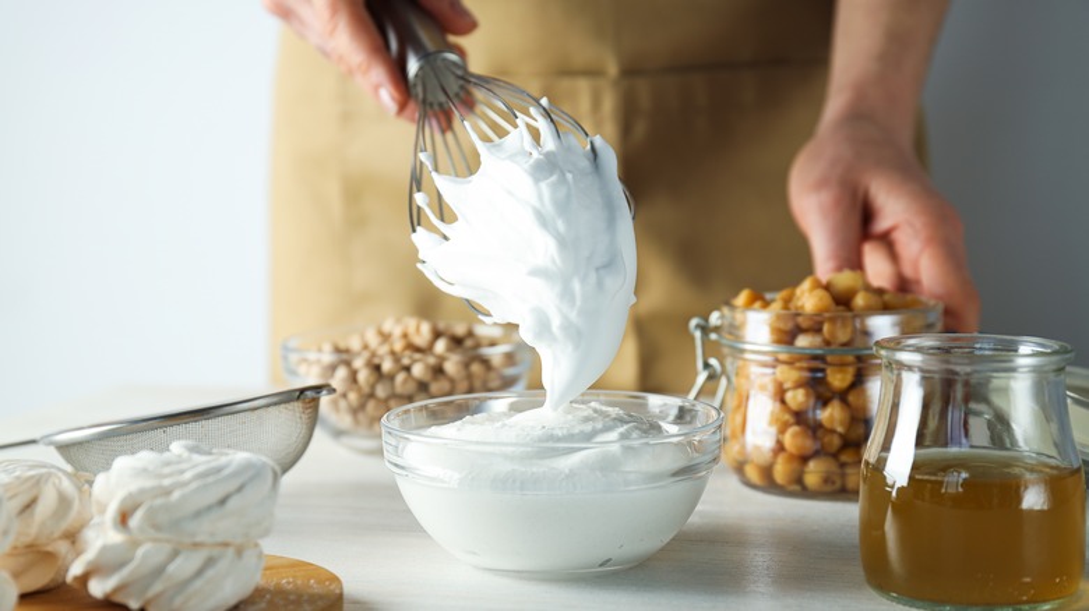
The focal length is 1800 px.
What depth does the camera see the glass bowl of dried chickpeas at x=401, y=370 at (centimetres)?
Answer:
It's about 88.1 cm away.
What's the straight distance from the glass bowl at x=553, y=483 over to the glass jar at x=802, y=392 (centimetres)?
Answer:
Best guess: 16.4 cm.
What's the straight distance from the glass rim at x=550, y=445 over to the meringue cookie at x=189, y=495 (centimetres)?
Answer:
It's about 13.2 cm.
